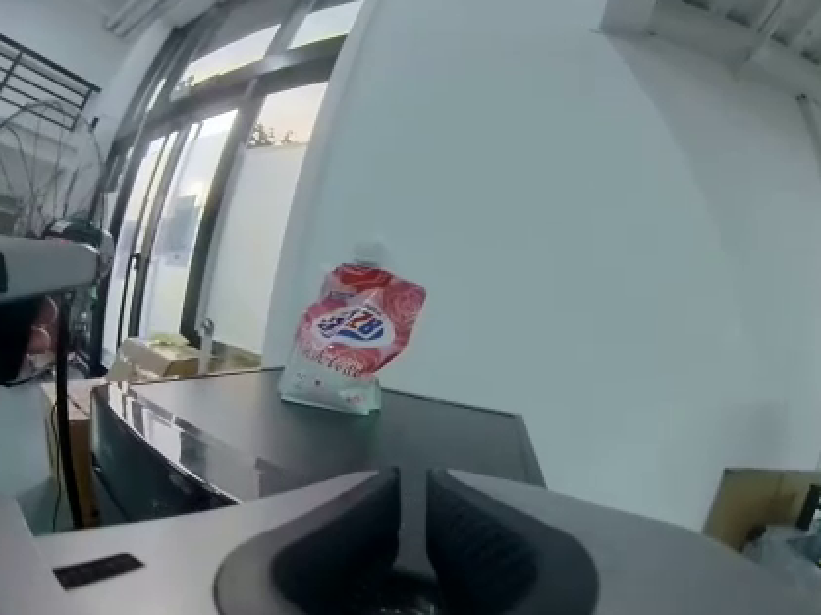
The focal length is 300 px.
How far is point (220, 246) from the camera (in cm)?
173.2
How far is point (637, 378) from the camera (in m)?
0.799
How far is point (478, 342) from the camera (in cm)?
93.9
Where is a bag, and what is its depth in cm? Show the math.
Position in the image: (360, 323)
Edges: (301, 321), (391, 357)
Size in pixels = √((391 − 301)² + (357 − 321)²) = 97 px
Actual size ≈ 17.8 cm
Depth = focal length × actual size / size in pixels = 300 × 17.8 / 97 = 55.1 cm
